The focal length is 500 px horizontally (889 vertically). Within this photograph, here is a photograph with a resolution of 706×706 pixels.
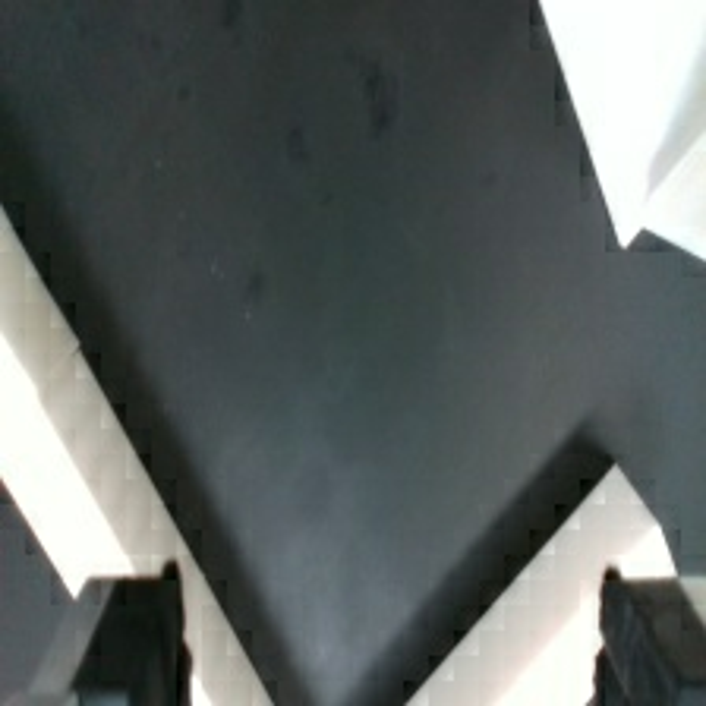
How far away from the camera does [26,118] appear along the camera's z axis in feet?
0.572

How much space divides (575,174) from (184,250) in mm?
147

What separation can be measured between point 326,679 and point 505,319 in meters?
0.116

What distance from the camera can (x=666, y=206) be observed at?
18.2 cm

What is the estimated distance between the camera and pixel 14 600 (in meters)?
0.204

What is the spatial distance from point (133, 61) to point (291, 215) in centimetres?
6.1

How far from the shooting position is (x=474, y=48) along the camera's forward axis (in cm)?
17.8

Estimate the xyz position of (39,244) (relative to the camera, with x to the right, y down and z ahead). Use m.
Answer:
(-0.116, -0.021, 0.182)

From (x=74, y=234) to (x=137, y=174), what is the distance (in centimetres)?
2.7

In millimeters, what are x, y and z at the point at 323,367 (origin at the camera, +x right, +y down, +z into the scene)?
(-14, 4, 195)

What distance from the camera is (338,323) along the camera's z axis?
0.192m

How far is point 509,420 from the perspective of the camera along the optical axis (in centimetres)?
20.3

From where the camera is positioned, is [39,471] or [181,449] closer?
[39,471]

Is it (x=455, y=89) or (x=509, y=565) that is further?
(x=509, y=565)

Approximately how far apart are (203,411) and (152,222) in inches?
1.74

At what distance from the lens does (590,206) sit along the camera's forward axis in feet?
0.625

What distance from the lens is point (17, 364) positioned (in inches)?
6.24

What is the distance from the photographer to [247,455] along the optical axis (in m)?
0.199

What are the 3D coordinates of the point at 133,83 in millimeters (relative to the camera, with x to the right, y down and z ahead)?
(-78, -52, 174)

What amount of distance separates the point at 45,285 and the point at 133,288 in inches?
1.25
